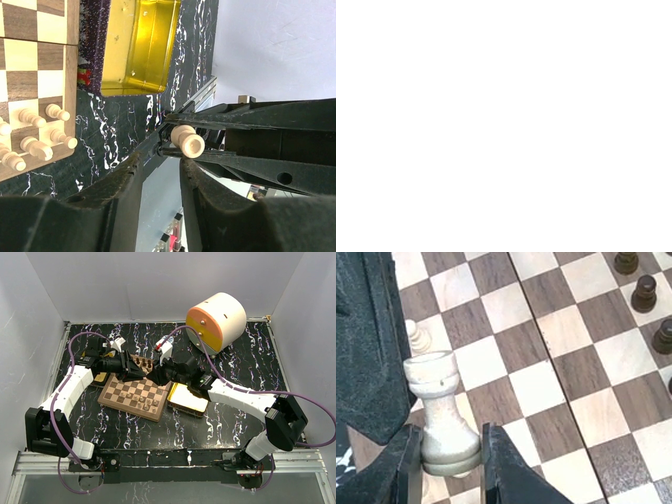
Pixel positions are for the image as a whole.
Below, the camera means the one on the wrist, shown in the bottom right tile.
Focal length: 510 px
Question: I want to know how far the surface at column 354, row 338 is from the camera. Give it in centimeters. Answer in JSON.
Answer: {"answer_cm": 12.3}

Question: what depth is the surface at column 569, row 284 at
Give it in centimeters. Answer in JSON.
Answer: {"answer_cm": 34.6}

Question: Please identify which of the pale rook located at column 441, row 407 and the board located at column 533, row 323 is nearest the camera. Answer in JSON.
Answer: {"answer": "pale rook"}

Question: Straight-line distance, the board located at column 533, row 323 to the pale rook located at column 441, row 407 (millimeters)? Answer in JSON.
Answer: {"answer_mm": 215}

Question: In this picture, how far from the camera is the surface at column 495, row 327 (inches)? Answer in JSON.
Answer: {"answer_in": 13.6}

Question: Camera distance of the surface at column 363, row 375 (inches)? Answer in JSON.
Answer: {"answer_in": 4.9}

